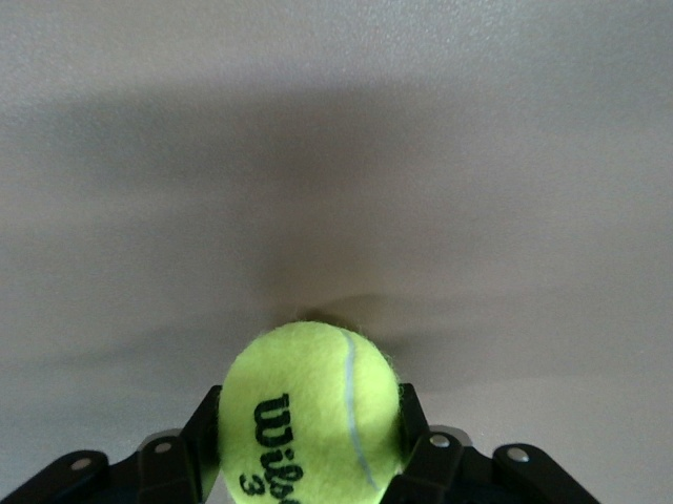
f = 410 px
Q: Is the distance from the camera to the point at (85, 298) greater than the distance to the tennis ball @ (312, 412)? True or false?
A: true
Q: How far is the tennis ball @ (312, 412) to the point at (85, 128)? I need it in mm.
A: roughly 116 mm
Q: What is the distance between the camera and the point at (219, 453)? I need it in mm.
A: roughly 127 mm
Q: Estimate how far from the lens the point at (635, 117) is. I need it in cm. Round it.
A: roughly 13 cm
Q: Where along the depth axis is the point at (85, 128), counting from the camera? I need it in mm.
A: roughly 132 mm
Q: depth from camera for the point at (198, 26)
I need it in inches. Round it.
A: roughly 5 in
